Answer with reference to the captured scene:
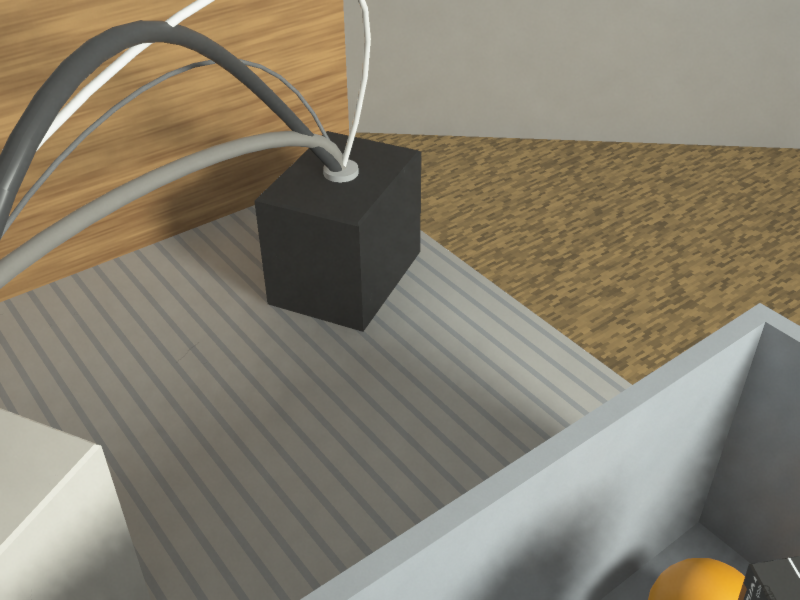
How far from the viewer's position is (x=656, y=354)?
205.2 cm

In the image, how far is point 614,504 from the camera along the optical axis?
1.502ft

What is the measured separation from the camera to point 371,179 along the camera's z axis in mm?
692

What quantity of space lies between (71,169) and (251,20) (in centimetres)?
19.5

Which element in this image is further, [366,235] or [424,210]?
[424,210]

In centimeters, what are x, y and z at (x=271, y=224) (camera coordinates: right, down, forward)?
(-9.8, -5.8, 68.1)

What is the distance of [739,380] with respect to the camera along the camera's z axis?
480mm

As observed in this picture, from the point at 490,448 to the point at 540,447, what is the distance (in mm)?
226

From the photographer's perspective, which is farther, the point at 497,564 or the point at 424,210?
the point at 424,210

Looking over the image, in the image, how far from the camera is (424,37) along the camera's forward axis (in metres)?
2.661

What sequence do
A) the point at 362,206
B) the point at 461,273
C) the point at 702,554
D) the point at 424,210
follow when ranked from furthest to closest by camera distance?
the point at 424,210, the point at 461,273, the point at 362,206, the point at 702,554

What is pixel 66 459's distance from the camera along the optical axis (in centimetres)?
42.1

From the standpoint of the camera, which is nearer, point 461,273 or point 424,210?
point 461,273

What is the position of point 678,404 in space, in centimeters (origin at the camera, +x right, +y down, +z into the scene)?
(13.9, 5.2, 44.3)

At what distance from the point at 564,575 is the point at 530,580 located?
1.34 inches

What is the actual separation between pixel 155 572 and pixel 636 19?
7.884 ft

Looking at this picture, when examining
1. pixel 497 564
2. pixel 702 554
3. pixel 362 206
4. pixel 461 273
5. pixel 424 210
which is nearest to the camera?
pixel 497 564

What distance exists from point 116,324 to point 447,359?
27.0 cm

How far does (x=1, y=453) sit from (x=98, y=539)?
2.58 inches

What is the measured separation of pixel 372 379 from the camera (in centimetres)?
67.0

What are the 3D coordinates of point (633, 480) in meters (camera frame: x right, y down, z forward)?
(0.120, 0.093, 0.457)

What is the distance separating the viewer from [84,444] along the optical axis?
0.428 metres

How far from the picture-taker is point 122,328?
0.717 meters
